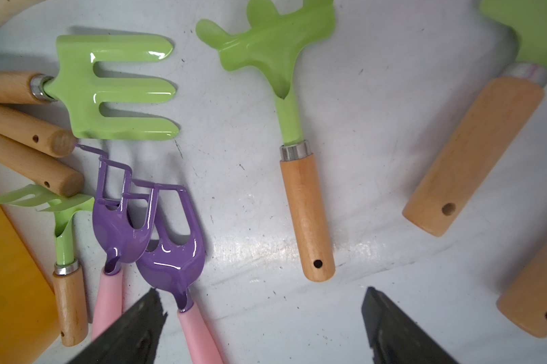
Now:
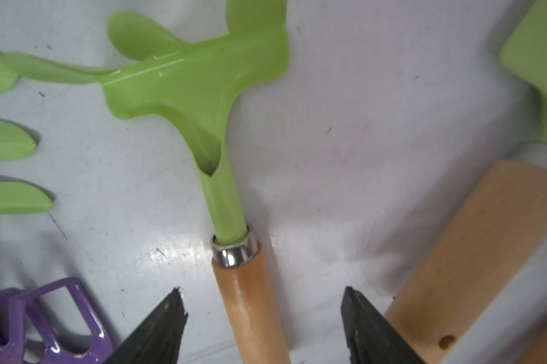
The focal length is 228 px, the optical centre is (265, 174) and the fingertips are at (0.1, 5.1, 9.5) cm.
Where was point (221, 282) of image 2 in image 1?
[284, 173]
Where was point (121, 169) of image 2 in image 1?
[223, 106]
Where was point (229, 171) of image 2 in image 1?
[294, 99]
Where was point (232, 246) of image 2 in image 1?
[294, 145]
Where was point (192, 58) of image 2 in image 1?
[274, 29]
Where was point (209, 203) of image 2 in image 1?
[280, 119]
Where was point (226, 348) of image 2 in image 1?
[283, 248]
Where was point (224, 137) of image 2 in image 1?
[292, 76]
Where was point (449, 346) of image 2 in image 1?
[450, 214]
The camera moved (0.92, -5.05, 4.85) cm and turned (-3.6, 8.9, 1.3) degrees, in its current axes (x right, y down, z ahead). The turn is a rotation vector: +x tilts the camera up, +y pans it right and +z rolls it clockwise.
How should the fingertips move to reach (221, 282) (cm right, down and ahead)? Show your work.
In image 1: (284, 173)
Lens distortion: small
Corrected for the turn = (284, 173) rotated by (3.6, -8.9, -1.3) degrees = (248, 159)
Disparity in y = 159 - 282 = -123 px
Pixels from centre = 159 - 174 = -15 px
Depth = (focal length · move down - pixels from centre · move ahead) / disparity = (228 · (-5.05) - (-15) · 4.85) / (-123) = (-1151.4 - (-72.75)) / (-123) = -1078.65 / (-123) = 8.8 cm
Right of the camera ≈ -1.7 cm
Down from the camera ≈ 3.9 cm
From the fingertips = (right, down, depth) - fingertips = (-1.7, 3.9, 8.8) - (0.1, 5.1, 9.5) = (-1.8, -1.2, -0.7) cm
Between the fingers? maybe
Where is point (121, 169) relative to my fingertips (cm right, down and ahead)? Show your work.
In image 1: (223, 106)
Lens distortion: small, but non-square pixels can throw off triangulation
Depth ≈ 10.0 cm
Right of the camera = (x - centre x) · depth / focal length = (121 - 265) · 10.0 / 228 = -6.3 cm
Down from the camera = (y - centre y) · depth / focal length = (169 - 174) · 10.0 / 228 = -0.2 cm
From the fingertips = (right, down, depth) - fingertips = (-6.3, -0.2, 10.0) - (0.1, 5.1, 9.5) = (-6.4, -5.3, 0.5) cm
Between the fingers? no
